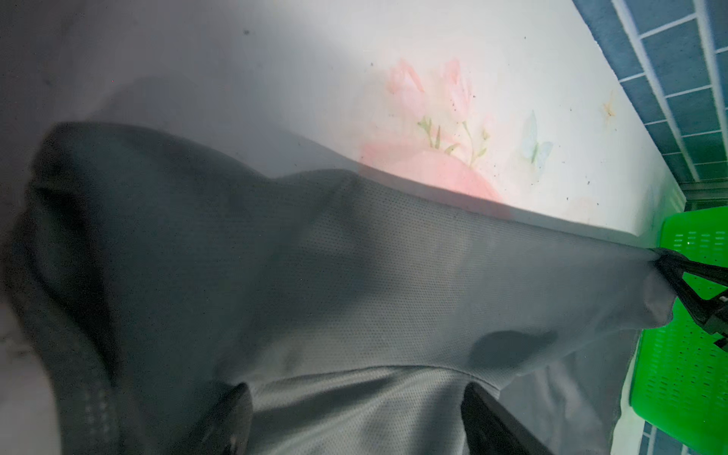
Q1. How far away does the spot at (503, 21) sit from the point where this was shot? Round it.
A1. Depth: 16 centimetres.

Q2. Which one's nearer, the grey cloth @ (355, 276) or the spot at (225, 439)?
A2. Should be the spot at (225, 439).

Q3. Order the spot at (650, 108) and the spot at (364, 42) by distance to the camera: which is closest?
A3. The spot at (364, 42) is closest.

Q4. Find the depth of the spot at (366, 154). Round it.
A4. Depth: 12 centimetres.

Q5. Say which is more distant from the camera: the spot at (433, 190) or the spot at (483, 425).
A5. I'd go with the spot at (433, 190).

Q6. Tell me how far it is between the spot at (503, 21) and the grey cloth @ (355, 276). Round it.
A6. I'd say 18 centimetres.

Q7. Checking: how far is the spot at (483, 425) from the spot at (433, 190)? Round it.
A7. About 10 centimetres.

